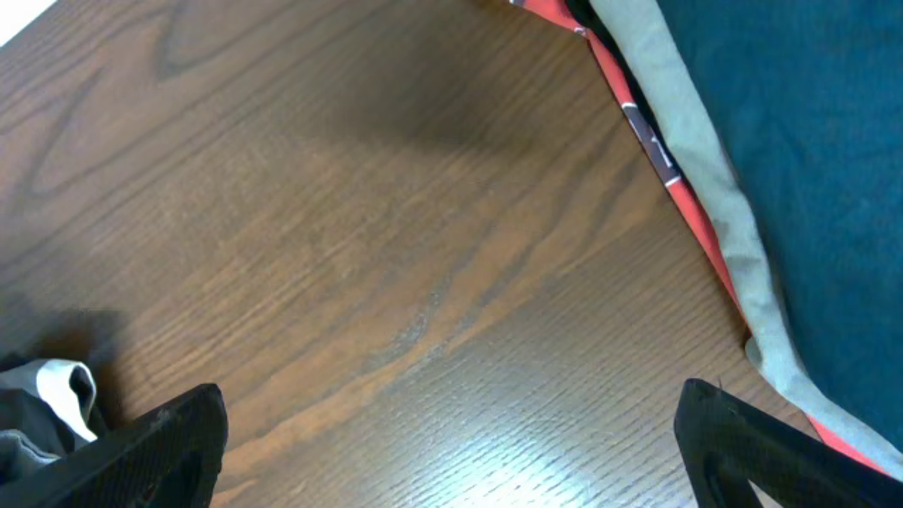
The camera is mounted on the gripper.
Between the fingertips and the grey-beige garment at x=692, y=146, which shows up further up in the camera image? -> the grey-beige garment at x=692, y=146
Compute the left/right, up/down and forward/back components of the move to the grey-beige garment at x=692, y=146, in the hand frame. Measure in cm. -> right: 11.3; up: 2.8; forward: 14.2
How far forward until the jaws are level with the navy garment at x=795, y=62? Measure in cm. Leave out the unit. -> 13.5
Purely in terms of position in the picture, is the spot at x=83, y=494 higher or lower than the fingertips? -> lower
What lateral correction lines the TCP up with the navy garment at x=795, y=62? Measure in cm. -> right: 14.5
